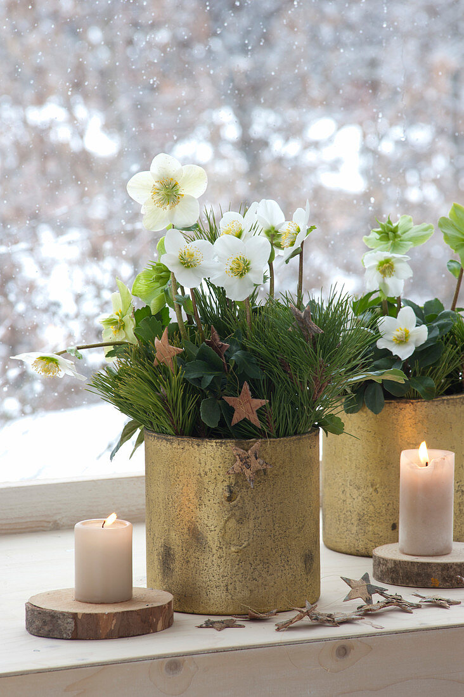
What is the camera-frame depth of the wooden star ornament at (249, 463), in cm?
189.0
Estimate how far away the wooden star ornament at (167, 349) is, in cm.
190.9
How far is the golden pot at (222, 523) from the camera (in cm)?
191.1
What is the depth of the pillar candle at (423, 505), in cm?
202.0
